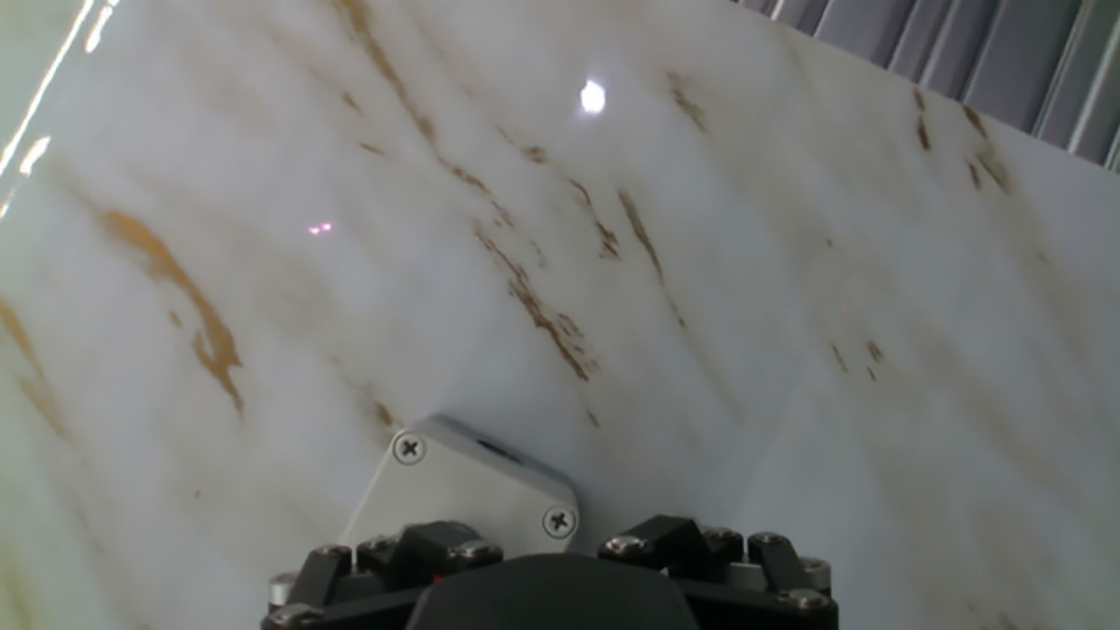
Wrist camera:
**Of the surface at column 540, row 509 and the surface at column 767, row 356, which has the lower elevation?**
The surface at column 767, row 356.

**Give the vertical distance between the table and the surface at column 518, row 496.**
Approximately 8.2 centimetres.

